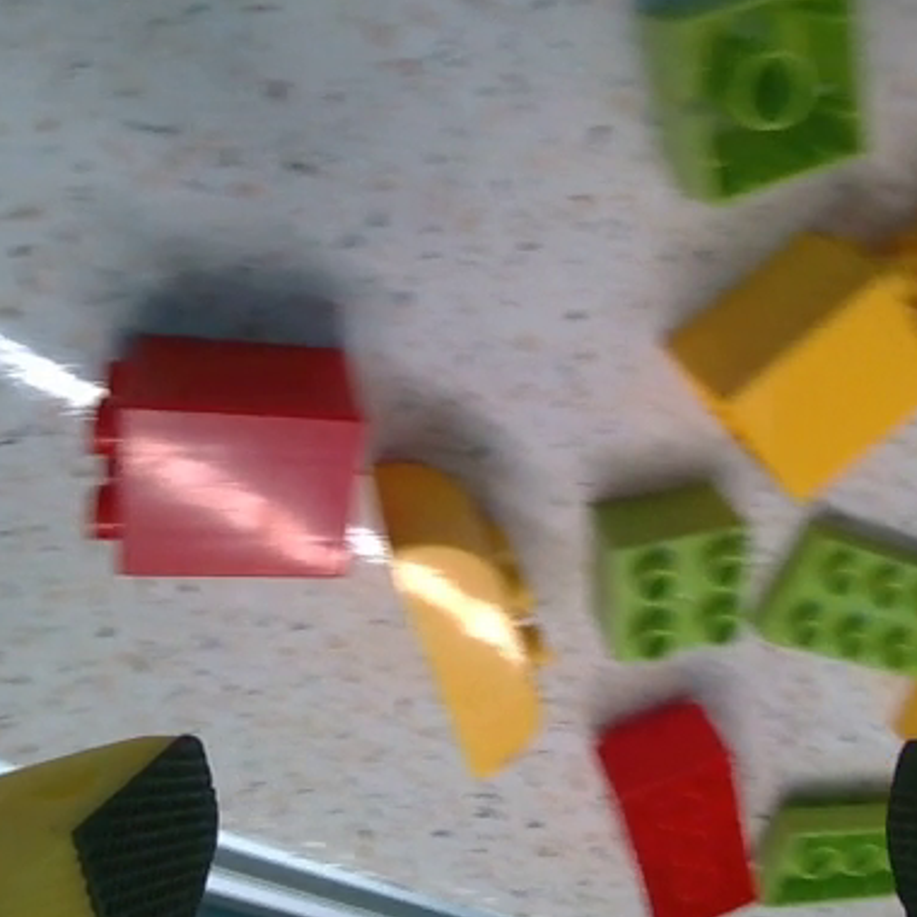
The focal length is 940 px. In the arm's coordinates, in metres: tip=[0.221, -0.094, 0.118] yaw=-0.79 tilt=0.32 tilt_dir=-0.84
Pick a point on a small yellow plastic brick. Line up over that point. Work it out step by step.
Small yellow plastic brick: at (809, 358)
Where the gripper would land: (381, 372)
Error right in the picture ~ 0.074 m
Error up in the picture ~ 0.006 m
Picture right, in the arm's axes = (cos(yaw), sin(yaw)) = (cos(-0.79), sin(-0.79)) = (0.704, -0.710)
Picture up, in the arm's axes = (-sin(yaw), cos(yaw)) = (0.710, 0.704)
Move = error right * picture right + error up * picture up = 0.074 * (0.704, -0.710) + 0.006 * (0.710, 0.704) = (0.056, -0.048) m
New position = tip + move = (0.221, -0.094) + (0.056, -0.048) = (0.277, -0.142) m
Distance to move = sqrt(0.056**2 + (-0.048)**2) = 0.074 m
Lined up already (within 0.02 m)? 0.074 >= 0.02, so no
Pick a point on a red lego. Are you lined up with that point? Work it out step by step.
Red lego: at (230, 445)
Where the gripper would land: (381, 372)
Error right in the picture ~ -0.029 m
Error up in the picture ~ 0.003 m
Picture right, in the arm's axes = (cos(yaw), sin(yaw)) = (cos(-0.79), sin(-0.79)) = (0.704, -0.710)
Picture up, in the arm's axes = (-sin(yaw), cos(yaw)) = (0.710, 0.704)
Move = error right * picture right + error up * picture up = -0.029 * (0.704, -0.710) + 0.003 * (0.710, 0.704) = (-0.018, 0.023) m
New position = tip + move = (0.221, -0.094) + (-0.018, 0.023) = (0.203, -0.071) m
Distance to move = sqrt((-0.018)**2 + 0.023**2) = 0.029 m
Lined up (within 0.02 m)? 0.029 >= 0.02, so no
